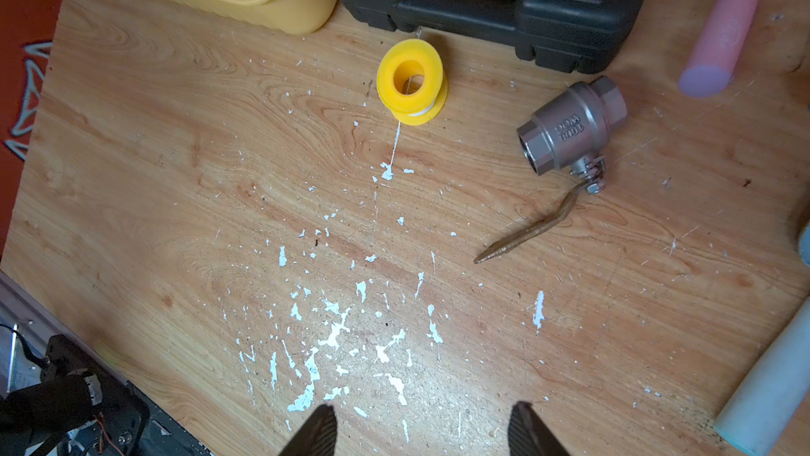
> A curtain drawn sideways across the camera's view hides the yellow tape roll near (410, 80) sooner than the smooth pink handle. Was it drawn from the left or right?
left
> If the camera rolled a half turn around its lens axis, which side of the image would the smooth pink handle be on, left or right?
left
